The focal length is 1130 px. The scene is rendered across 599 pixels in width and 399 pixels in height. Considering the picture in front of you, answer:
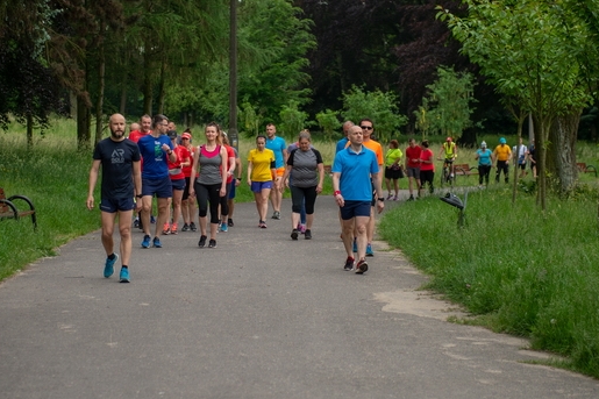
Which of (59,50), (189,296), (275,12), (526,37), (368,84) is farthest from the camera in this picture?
(368,84)

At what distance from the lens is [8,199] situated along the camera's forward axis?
59.7 ft

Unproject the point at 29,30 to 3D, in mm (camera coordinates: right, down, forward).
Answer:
(-5696, -3562, 23407)

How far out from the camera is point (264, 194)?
2116 cm

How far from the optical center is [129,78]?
3832 centimetres

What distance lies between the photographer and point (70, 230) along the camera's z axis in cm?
1941

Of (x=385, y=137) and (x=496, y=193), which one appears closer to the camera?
(x=496, y=193)

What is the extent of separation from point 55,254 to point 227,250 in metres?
2.59

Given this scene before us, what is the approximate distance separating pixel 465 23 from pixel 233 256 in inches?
332

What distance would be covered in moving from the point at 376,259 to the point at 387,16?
2179 inches

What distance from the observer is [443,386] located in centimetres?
823

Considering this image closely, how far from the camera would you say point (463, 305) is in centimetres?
1217

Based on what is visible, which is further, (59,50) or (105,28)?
(105,28)

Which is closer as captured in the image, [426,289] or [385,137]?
[426,289]

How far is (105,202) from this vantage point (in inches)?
524

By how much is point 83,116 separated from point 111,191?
83.4ft

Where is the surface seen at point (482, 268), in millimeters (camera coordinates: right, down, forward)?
(2058, 773, 12912)

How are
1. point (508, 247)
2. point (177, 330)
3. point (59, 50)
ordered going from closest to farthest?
point (177, 330), point (508, 247), point (59, 50)

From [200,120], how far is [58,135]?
1255 inches

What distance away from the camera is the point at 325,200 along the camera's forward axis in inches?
1267

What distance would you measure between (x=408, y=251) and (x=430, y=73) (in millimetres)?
39663

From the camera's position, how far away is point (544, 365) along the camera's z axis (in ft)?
30.4

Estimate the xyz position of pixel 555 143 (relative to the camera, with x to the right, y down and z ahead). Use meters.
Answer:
(6.40, -1.40, 28.65)
